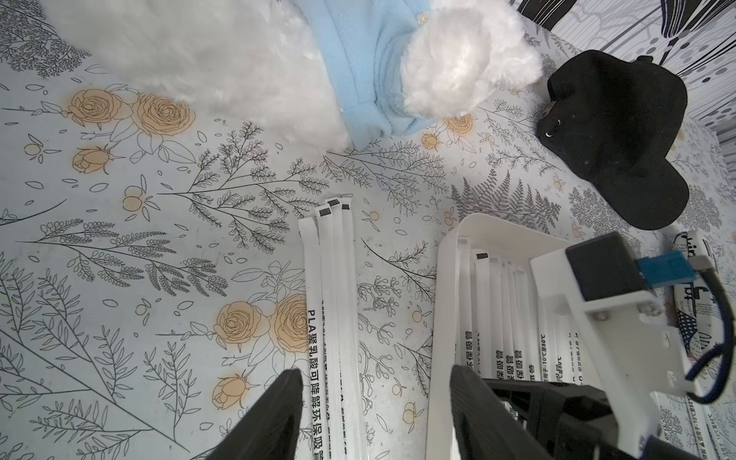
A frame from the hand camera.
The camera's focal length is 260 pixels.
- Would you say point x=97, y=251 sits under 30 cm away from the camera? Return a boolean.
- True
